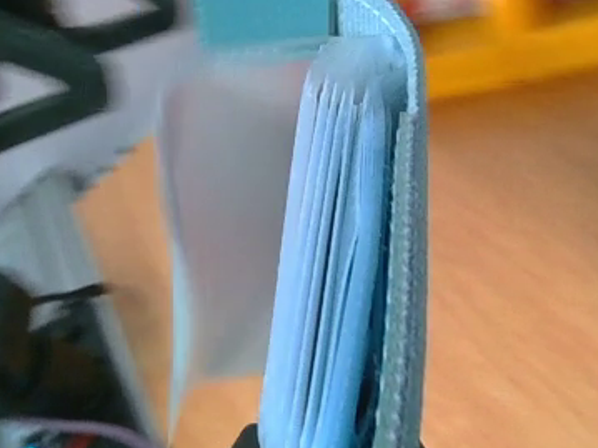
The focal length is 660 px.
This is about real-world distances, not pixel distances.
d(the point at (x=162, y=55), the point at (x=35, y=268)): 26.9 cm.
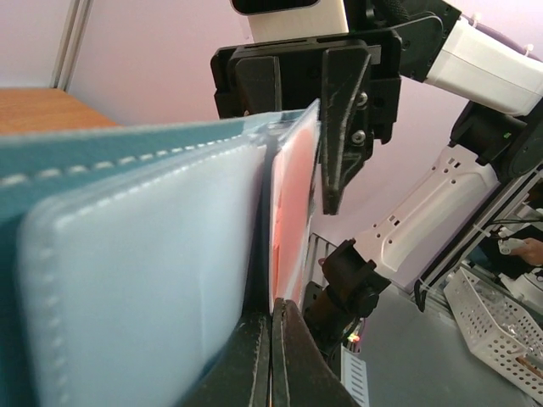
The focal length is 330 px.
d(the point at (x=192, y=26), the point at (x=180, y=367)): 78.6 cm.
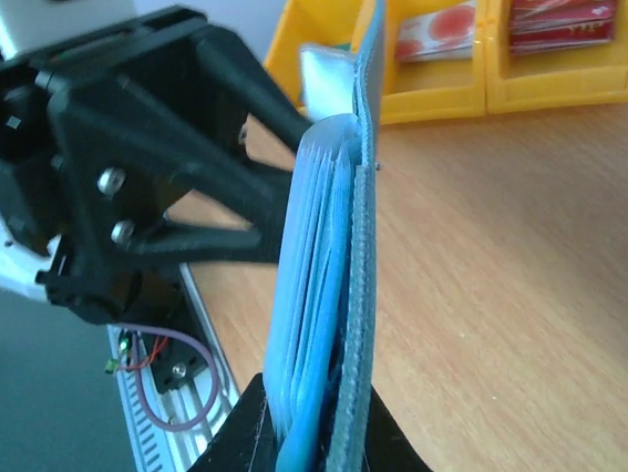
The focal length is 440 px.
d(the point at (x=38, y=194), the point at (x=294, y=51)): 46.1 cm.
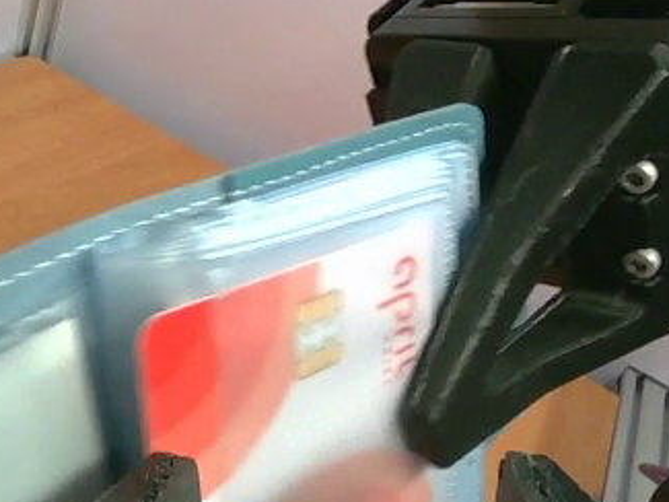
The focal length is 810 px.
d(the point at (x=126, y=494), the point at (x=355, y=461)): 4.8 cm.
